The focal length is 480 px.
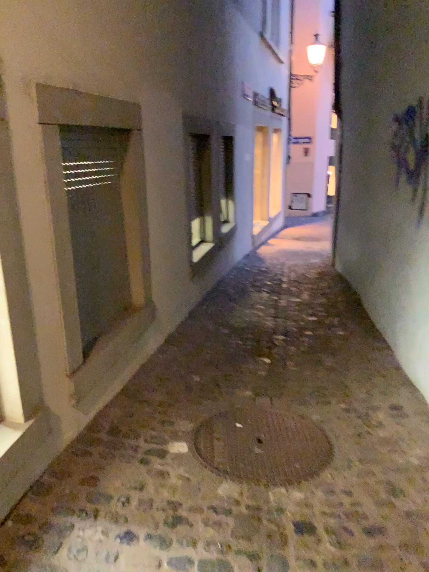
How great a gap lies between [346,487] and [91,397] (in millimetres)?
1322

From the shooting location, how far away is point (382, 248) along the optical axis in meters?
4.00

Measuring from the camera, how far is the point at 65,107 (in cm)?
213

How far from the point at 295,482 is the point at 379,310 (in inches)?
86.7

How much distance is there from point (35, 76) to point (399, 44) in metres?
2.85

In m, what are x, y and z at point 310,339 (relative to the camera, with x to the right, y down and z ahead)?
(0.78, 0.48, 3.83)

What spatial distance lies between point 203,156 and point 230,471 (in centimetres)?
340

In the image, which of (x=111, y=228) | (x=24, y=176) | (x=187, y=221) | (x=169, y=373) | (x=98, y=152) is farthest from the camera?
(x=187, y=221)

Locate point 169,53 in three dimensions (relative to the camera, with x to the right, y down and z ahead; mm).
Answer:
(-331, -1709, 3596)

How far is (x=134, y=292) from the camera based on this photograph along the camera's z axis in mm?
3242

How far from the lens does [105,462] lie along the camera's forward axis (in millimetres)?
2170

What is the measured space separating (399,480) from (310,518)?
0.49 metres

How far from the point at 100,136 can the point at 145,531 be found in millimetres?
2052

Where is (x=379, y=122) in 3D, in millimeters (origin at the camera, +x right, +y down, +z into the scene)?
(1474, -1390, 4215)

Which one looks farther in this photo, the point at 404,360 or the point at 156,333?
the point at 156,333

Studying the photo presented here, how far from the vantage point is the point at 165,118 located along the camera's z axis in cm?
354

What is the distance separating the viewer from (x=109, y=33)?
2.54 metres

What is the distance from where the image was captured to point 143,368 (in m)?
3.20

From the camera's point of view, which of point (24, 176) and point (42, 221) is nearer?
point (24, 176)

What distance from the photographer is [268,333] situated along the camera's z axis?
4020 mm

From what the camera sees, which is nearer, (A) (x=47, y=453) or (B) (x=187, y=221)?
(A) (x=47, y=453)

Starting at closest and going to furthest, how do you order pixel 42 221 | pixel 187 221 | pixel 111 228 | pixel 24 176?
pixel 24 176
pixel 42 221
pixel 111 228
pixel 187 221

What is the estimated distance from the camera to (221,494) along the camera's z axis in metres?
2.00
